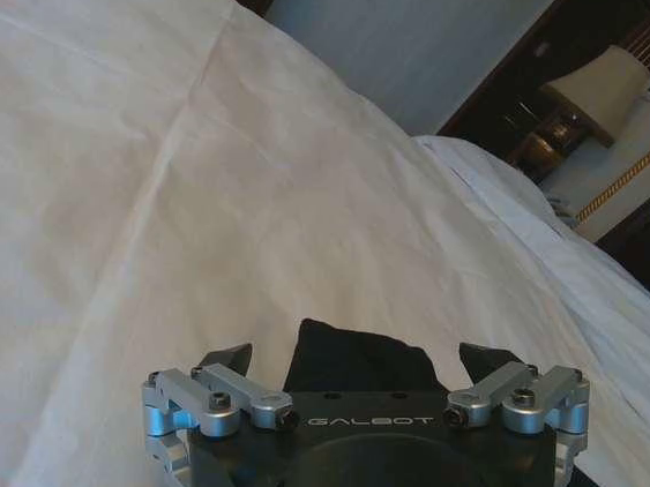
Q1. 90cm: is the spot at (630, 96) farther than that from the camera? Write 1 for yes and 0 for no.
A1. 1

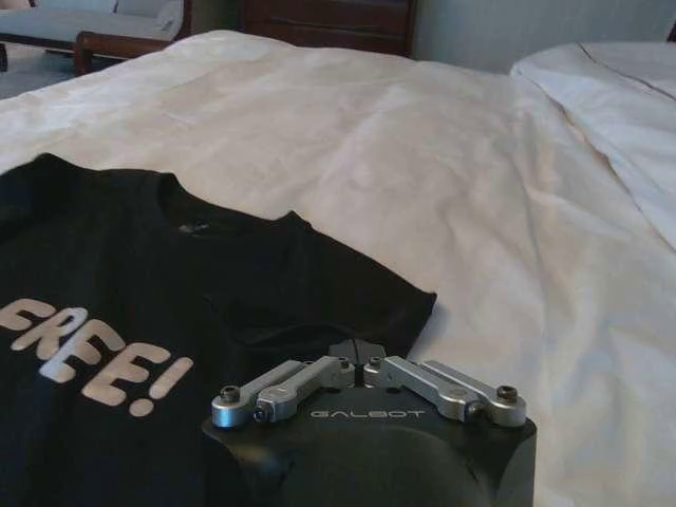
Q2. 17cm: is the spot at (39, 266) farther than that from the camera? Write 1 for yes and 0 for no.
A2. 1

